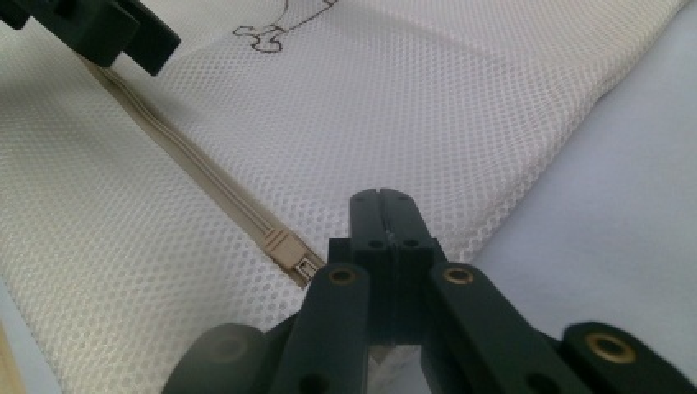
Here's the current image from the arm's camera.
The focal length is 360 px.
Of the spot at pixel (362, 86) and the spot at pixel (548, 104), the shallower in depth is the spot at pixel (548, 104).
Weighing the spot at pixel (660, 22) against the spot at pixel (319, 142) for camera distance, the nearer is the spot at pixel (319, 142).
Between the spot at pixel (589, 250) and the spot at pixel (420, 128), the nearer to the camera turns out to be the spot at pixel (589, 250).
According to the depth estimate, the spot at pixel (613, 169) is 154 millimetres from the camera.
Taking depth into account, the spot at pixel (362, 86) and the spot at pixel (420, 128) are 47 millimetres apart.
